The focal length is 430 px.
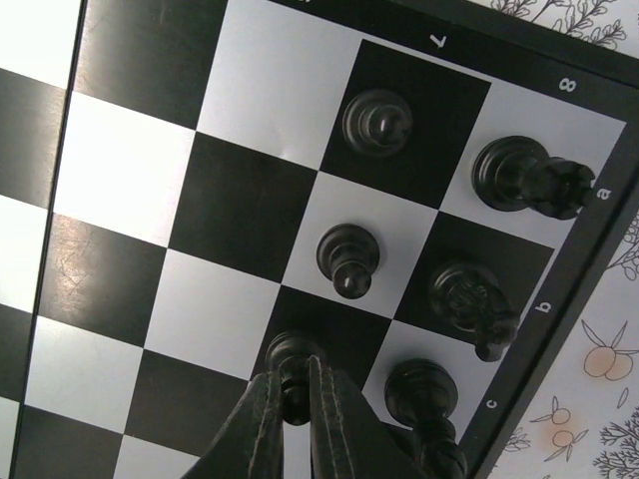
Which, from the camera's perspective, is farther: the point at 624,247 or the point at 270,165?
the point at 624,247

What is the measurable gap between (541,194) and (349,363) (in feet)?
0.22

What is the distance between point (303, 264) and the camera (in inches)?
4.43

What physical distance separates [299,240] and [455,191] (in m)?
0.04

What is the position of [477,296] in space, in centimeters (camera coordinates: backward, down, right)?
(-9.3, 1.2, 3.3)

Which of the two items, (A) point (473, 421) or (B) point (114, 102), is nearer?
(B) point (114, 102)

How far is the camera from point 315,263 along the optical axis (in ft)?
0.37

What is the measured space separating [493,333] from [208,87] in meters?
0.08

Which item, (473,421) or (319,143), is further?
(473,421)

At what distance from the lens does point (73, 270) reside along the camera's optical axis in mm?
113

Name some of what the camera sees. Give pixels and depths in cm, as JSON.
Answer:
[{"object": "black pawn", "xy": [291, 349], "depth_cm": 11.3}, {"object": "rook", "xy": [529, 178], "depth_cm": 8.5}]

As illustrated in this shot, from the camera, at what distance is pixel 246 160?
10.5 centimetres

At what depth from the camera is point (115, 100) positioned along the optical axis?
0.332 feet

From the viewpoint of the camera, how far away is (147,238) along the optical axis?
0.11m

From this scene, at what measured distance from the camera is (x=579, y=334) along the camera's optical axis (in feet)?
0.44

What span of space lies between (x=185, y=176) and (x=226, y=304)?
36 mm

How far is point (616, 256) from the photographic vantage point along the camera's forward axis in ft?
0.42

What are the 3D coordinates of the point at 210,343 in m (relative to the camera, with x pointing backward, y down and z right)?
(-0.118, 0.029, -0.031)
